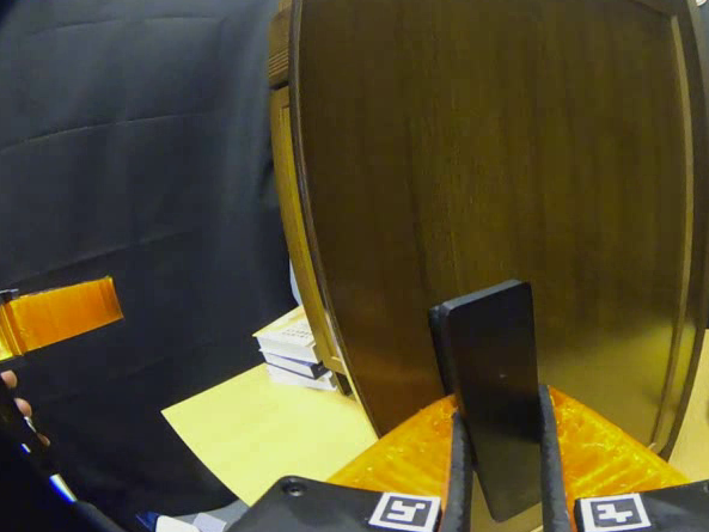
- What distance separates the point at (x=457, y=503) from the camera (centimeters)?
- 7.4 centimeters
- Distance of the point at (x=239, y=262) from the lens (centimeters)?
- 128.0 centimeters
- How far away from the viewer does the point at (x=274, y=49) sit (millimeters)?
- 520 millimeters
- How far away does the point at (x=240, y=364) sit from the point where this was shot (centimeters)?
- 131.1 centimeters
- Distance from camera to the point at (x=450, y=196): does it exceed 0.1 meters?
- yes
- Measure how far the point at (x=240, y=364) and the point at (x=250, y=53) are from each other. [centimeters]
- 121.9 centimeters
